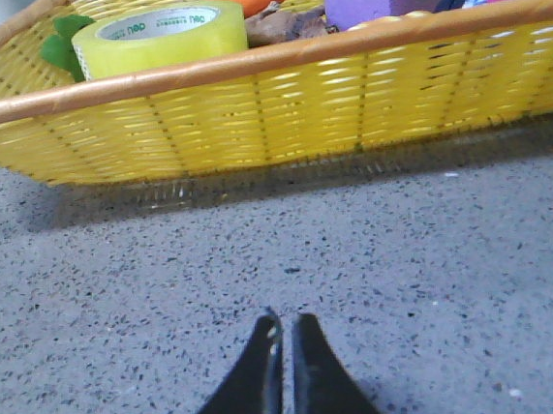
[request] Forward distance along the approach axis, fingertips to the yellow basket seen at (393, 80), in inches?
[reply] about 4.5 in
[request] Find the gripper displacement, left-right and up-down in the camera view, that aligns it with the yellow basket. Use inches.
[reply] 2.0 in to the right, 2.2 in up
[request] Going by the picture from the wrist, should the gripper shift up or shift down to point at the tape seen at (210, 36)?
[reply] up
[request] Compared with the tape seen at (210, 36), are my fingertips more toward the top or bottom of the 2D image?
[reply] bottom
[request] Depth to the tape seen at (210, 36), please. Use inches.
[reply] about 11.4 in
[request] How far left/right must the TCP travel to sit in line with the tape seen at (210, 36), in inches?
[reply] 1.6 in to the left
